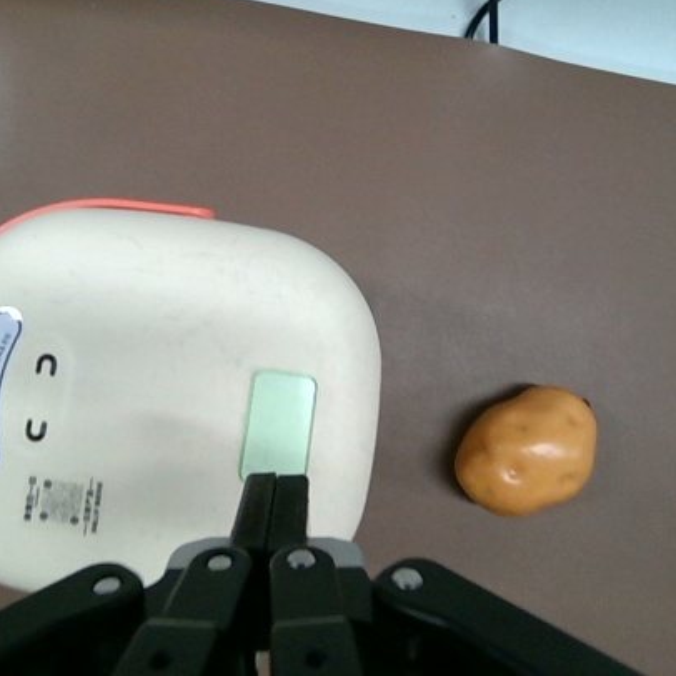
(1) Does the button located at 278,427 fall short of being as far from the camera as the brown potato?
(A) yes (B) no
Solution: A
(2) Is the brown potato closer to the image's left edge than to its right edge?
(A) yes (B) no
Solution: B
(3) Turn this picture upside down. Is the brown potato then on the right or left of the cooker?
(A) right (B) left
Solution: B
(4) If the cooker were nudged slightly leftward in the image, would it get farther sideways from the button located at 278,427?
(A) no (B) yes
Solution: B
